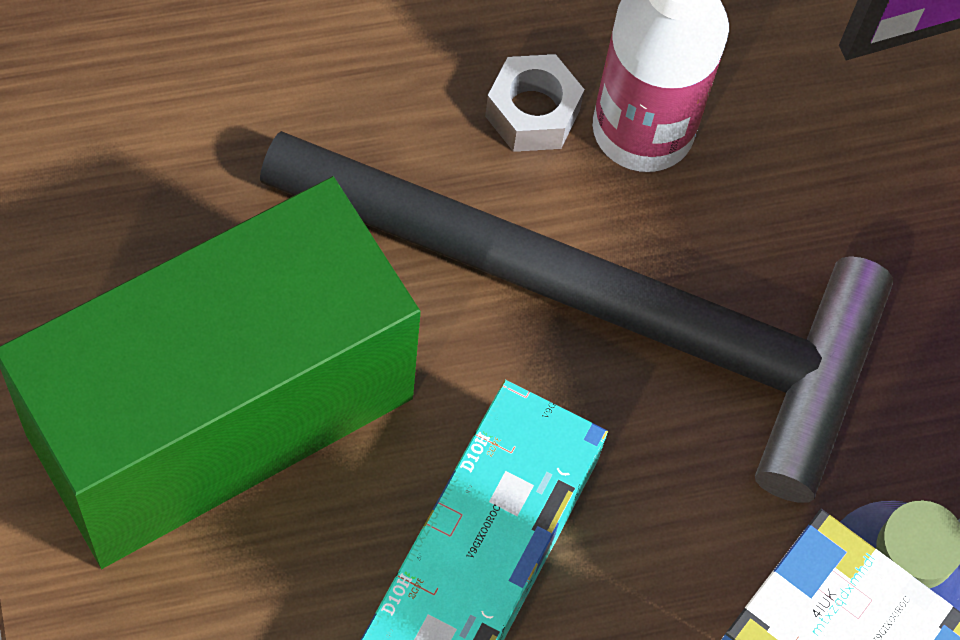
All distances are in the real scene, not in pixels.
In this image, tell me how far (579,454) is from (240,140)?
0.735 ft

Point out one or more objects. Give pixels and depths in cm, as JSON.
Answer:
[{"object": "hammer", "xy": [636, 302], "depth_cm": 94.0}]

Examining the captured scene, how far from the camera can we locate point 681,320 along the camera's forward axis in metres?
0.94

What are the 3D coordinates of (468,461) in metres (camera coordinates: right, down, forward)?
(-0.005, 0.058, 0.891)

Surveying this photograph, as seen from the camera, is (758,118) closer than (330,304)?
No

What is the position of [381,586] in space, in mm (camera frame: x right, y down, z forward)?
(-41, 112, 908)

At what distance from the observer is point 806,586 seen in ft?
2.37

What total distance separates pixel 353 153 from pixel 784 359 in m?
0.22

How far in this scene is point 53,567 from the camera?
0.90 metres

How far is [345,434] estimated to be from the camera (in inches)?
36.66

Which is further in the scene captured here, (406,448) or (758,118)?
(758,118)

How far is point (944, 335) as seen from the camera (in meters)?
0.97

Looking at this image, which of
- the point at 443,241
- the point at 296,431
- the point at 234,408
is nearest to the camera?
the point at 234,408

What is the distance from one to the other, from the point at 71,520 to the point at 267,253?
152 millimetres

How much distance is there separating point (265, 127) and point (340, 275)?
0.16 metres

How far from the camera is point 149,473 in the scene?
838 mm

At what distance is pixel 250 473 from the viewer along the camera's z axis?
90.5 centimetres

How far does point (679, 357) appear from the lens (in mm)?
958
